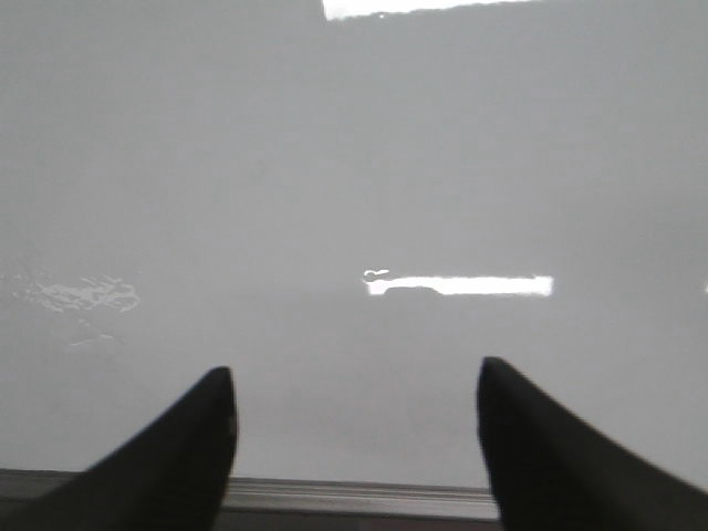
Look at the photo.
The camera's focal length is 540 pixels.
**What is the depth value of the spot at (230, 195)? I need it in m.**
0.360

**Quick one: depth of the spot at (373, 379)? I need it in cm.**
34.3

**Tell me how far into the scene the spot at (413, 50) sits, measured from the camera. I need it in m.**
0.350

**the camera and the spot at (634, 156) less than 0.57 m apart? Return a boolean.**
true

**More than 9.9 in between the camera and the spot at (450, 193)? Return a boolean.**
true

